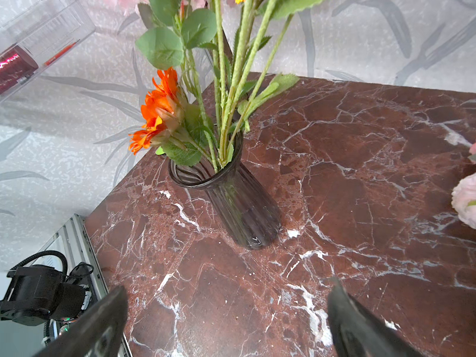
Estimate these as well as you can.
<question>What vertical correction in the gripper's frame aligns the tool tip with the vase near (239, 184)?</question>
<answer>3.1 cm down</answer>
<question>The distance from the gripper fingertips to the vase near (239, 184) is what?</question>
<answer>16.8 cm</answer>
